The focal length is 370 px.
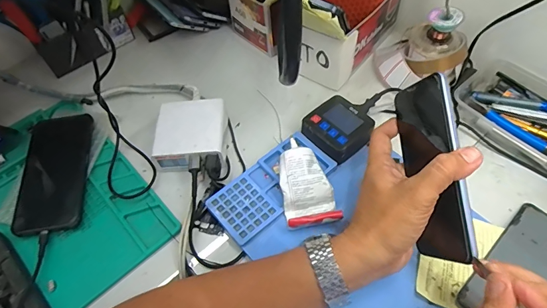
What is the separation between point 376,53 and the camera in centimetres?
57.7

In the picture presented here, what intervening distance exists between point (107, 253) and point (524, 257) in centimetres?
44.8

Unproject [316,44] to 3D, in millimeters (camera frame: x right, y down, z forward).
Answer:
(58, -146, 497)

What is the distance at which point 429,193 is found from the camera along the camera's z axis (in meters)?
0.294

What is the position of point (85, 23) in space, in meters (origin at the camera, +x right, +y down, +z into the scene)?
(-0.283, -0.197, 0.560)

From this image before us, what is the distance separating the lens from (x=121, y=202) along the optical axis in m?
0.449

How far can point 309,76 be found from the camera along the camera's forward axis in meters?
0.540

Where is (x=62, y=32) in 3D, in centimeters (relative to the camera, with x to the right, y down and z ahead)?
(-31.7, -18.2, 55.6)

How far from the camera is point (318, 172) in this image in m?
0.417

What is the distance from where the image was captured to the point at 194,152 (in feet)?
1.466

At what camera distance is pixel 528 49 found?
478mm

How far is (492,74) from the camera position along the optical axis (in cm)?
51.4

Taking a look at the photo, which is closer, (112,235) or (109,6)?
(112,235)

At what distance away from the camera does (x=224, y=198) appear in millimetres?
429

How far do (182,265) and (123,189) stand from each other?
12.9 centimetres

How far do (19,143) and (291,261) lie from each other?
419mm

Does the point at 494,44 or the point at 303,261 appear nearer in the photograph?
the point at 303,261

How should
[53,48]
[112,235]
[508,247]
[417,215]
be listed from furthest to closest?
[53,48]
[112,235]
[508,247]
[417,215]

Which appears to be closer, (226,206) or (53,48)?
(226,206)

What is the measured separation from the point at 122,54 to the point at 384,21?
0.427 metres

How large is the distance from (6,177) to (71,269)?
171mm

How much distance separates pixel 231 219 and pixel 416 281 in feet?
0.666

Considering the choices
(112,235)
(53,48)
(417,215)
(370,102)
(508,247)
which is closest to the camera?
(417,215)
